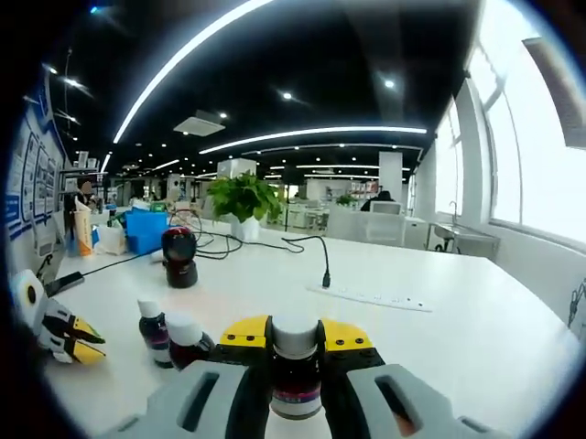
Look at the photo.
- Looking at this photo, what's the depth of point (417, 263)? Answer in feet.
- The image puts point (417, 263) at a depth of 2.0 feet.
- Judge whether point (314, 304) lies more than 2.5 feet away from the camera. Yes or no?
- No
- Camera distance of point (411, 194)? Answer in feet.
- The distance from the camera to point (411, 194) comes out to 16.6 feet.
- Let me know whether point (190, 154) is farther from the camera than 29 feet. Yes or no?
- No
